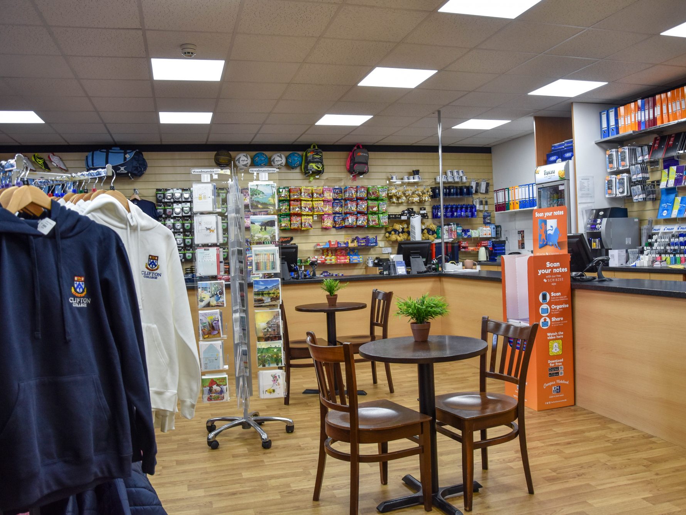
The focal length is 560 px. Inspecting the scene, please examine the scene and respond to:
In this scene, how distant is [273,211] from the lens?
3.91m

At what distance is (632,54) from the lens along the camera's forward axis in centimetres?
539

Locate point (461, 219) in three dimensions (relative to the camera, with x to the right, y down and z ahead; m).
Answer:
(2.14, -0.68, 10.07)

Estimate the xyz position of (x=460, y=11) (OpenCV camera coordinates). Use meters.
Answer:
(0.90, -1.88, 4.27)

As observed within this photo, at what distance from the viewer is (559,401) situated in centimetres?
420

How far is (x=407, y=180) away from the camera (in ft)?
30.0

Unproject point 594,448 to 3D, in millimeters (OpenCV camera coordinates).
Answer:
(1538, 1166, 3394)

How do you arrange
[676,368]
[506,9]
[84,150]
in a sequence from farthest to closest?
[84,150] → [506,9] → [676,368]

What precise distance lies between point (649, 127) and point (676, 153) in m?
0.46

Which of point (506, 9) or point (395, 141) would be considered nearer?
point (506, 9)

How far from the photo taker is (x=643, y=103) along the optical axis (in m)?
6.68

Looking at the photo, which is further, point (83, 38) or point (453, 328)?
point (453, 328)

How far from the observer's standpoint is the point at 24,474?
4.46 feet

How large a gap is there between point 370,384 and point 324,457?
2.55 m

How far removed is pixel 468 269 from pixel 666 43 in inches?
137

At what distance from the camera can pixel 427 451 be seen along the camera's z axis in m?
2.61

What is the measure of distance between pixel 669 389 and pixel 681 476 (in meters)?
0.60

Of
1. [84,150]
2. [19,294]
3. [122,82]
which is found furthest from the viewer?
[84,150]

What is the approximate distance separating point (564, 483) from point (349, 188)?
6672mm

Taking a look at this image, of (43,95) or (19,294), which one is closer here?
(19,294)

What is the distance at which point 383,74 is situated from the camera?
5.82 m

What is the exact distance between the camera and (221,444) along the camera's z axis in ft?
12.7

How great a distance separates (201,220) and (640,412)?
3131 millimetres
